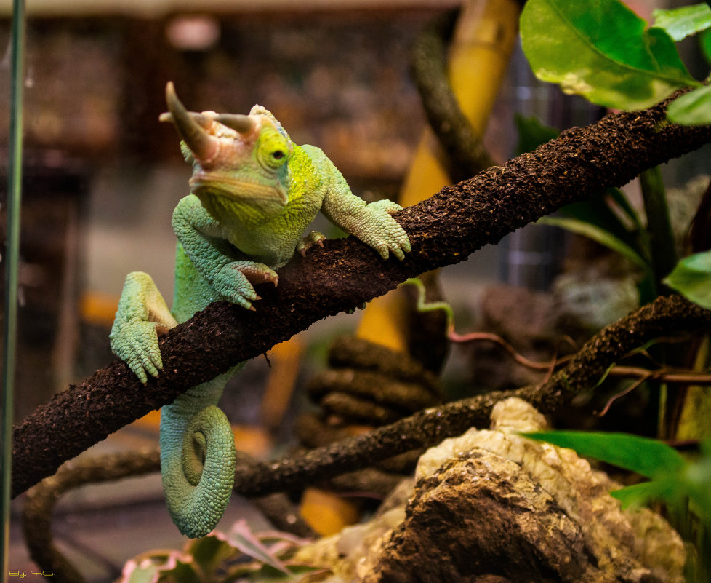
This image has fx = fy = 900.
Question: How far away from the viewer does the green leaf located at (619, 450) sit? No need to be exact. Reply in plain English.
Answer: Looks like 39 centimeters.

